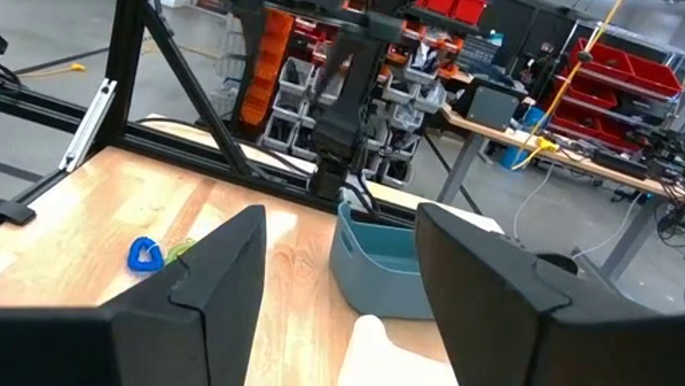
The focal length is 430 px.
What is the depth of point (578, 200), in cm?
398.8
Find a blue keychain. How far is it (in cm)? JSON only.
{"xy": [143, 244], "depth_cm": 48.4}
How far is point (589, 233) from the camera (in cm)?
327.1
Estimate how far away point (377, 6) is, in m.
0.61
